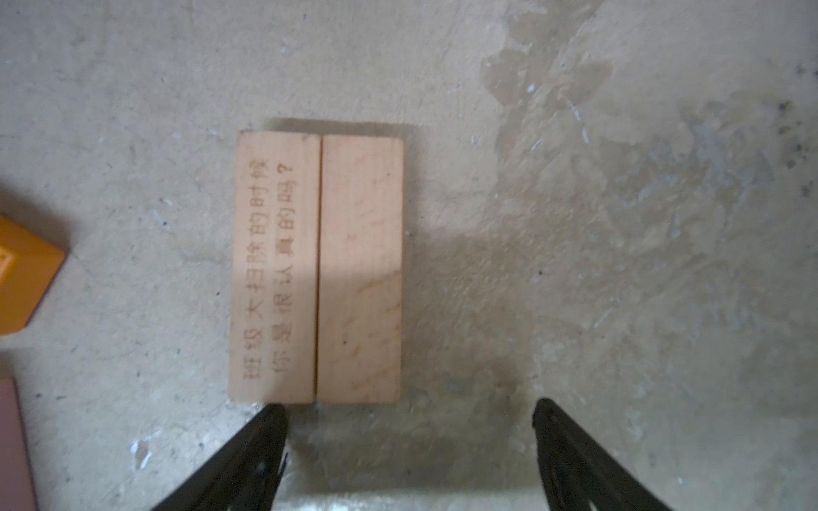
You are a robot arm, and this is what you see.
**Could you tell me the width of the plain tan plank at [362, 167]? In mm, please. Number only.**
24

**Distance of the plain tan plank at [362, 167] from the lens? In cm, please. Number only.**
8.8

